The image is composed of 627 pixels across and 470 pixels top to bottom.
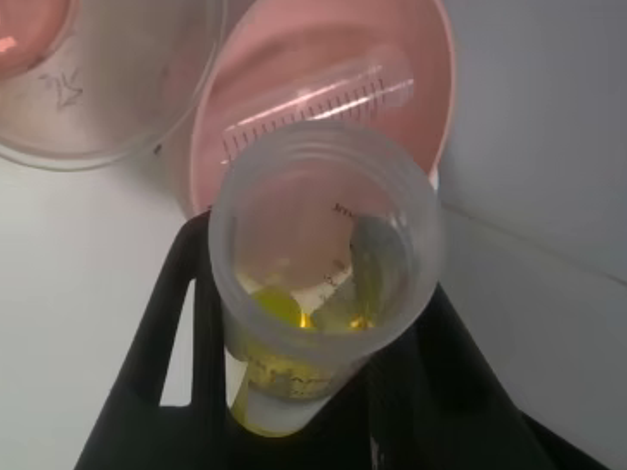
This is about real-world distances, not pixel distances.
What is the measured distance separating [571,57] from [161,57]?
0.207 meters

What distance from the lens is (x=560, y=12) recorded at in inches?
11.54

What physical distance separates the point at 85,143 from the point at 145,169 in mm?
34

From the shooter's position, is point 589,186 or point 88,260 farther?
point 589,186

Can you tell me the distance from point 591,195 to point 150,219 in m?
0.260

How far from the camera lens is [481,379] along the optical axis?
0.277 ft

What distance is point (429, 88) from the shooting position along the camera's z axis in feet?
0.941

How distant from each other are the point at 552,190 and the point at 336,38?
0.604ft

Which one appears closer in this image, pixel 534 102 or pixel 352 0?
pixel 352 0

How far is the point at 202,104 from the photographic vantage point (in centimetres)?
18.8

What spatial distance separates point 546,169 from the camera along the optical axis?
369 millimetres

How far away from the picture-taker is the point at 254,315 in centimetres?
8.4

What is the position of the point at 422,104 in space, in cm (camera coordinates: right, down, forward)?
(5.4, -6.6, 29.3)

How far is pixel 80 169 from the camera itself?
9.63 inches

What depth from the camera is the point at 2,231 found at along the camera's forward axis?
0.231 metres

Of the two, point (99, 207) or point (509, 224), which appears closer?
point (99, 207)

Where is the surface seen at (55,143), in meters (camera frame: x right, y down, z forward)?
(-0.112, -0.040, 0.232)
